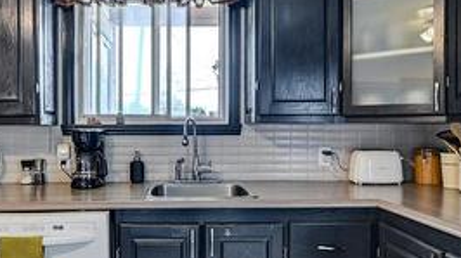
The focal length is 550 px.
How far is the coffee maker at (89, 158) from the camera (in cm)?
296.7
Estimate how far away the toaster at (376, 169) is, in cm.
299.4
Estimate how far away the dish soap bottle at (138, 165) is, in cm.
315.2
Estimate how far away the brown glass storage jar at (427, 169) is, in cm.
303.5
